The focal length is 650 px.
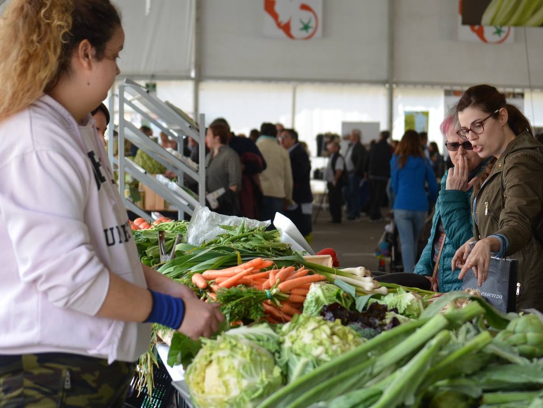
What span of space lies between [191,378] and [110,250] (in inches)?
13.4

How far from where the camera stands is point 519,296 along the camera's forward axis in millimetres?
2635

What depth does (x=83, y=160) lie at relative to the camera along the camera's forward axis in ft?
4.51

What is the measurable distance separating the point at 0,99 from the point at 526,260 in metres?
2.11

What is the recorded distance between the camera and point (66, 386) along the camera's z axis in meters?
1.43

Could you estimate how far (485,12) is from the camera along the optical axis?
1215 cm

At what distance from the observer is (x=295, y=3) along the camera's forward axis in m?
14.6

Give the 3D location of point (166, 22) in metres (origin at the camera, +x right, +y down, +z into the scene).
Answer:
(-2.33, -4.03, 14.50)

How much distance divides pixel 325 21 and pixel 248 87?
7.58 feet

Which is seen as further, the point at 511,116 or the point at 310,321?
the point at 511,116

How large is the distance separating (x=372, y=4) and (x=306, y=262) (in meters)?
13.5

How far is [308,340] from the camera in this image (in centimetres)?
148

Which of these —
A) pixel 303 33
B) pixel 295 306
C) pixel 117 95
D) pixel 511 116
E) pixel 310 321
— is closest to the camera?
pixel 310 321

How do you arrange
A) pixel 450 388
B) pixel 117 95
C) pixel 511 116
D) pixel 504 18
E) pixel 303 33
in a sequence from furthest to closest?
pixel 303 33 > pixel 504 18 > pixel 117 95 > pixel 511 116 > pixel 450 388

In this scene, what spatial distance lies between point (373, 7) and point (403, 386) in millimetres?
14864

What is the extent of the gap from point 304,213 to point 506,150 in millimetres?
6469

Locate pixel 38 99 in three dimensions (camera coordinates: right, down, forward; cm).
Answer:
(-49, -22, 139)

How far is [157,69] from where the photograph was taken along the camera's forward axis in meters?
14.6

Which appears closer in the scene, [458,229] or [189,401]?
[189,401]

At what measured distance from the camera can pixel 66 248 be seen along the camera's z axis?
4.20ft

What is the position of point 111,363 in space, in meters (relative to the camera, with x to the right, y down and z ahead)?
(-0.37, 0.37, 1.50)

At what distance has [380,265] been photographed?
23.5 feet

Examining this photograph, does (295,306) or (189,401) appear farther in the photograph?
(295,306)
